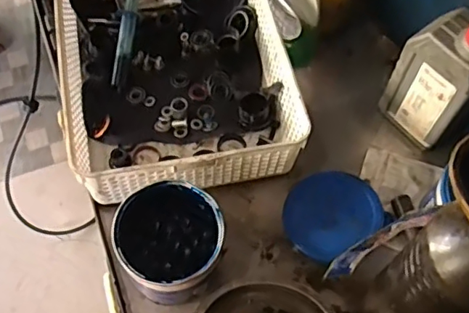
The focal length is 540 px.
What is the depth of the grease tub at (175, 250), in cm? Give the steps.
Edge pixels: (168, 180), (168, 305)
True size ≈ 12.4 cm
Apparent size = 305 - 180 = 125 px
Depth = focal length × true size / apparent size = 540 × 12.4 / 125 = 53.6 cm
